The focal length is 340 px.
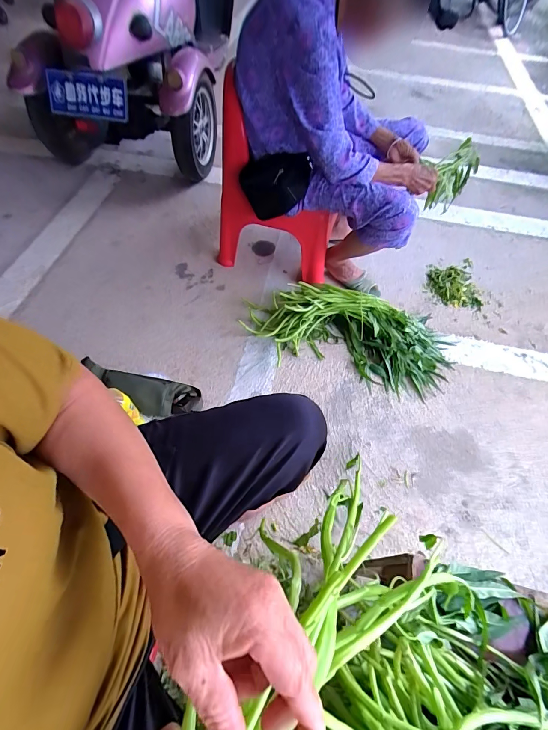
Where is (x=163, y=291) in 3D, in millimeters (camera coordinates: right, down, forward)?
(-393, -263, 1221)

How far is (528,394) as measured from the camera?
3.577 ft

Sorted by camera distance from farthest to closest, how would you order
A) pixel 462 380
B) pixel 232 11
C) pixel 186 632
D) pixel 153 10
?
1. pixel 232 11
2. pixel 153 10
3. pixel 462 380
4. pixel 186 632

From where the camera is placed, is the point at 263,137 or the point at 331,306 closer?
the point at 263,137

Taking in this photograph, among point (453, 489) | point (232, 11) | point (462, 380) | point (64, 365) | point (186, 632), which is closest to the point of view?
point (186, 632)

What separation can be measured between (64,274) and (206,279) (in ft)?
1.736

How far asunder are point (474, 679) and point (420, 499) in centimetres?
49.3

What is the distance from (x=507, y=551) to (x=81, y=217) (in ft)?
6.207

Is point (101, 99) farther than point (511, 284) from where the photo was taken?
No

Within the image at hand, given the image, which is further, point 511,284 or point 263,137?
point 511,284

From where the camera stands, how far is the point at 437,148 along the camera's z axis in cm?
223.3

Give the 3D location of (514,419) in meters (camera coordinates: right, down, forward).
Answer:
(0.729, 0.167, 1.038)

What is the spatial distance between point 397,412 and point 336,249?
597 millimetres

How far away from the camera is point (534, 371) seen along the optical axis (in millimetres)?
1142

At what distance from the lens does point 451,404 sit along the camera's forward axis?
3.445 feet

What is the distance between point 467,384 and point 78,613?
3.755ft

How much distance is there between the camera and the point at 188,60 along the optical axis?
1.184 meters

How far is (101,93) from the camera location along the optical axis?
1.182 m

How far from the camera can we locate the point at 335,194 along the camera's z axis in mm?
940

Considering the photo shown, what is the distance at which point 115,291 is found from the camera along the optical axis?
1.241m

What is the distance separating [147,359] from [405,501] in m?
0.847

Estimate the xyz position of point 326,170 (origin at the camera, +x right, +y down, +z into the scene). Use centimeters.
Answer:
(13.9, -51.4, 90.6)

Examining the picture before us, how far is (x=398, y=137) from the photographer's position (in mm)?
1092
